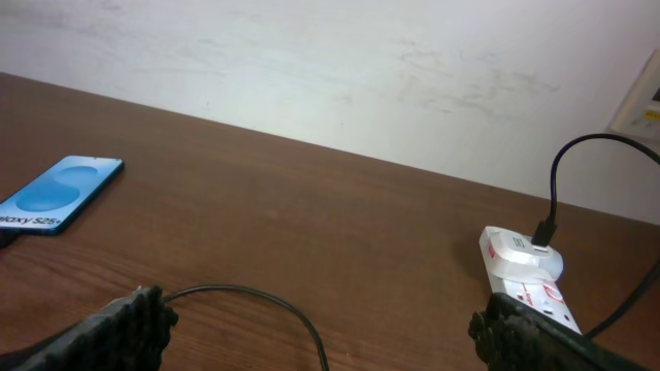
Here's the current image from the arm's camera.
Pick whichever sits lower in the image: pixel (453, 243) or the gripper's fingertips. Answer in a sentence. The gripper's fingertips are lower in the image.
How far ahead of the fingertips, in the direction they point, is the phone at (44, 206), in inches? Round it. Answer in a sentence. Along where the gripper points, the separation between its tips and the phone at (44, 206) is 9 in.
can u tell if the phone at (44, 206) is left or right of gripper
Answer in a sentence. To reach the phone at (44, 206), the hand has to go left.
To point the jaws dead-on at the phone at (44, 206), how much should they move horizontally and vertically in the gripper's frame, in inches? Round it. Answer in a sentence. The sideways and vertical offset from the gripper's axis to the phone at (44, 206) is 12 in left and 4 in down.
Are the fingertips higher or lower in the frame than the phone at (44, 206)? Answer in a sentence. The fingertips are lower in the frame.
